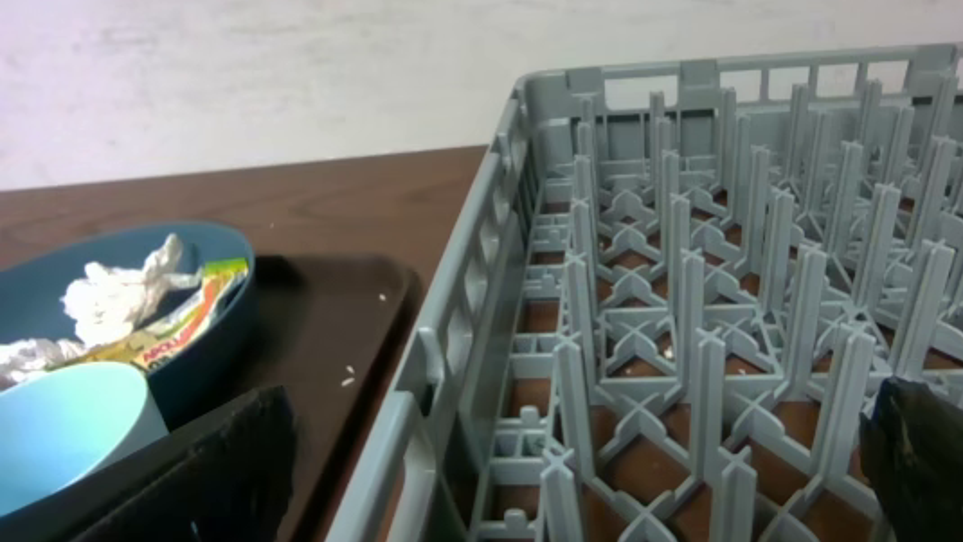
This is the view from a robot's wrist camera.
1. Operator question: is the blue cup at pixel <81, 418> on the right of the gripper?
no
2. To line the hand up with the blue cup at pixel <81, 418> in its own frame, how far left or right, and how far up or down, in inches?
left: 8.0 in and down: 4.1 in
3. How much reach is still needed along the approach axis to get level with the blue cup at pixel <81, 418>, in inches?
4.3 in
